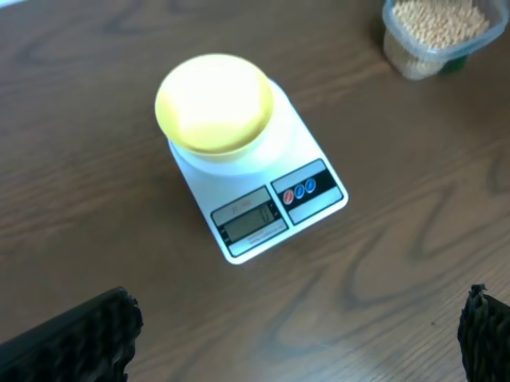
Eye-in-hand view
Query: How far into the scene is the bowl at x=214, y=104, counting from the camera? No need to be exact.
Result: Depth: 39 centimeters.
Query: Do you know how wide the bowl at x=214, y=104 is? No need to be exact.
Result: roughly 11 centimeters
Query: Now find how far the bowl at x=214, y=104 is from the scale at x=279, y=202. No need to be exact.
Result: My estimate is 13 centimeters.
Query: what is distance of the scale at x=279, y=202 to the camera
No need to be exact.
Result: The scale at x=279, y=202 sits about 38 centimeters away.
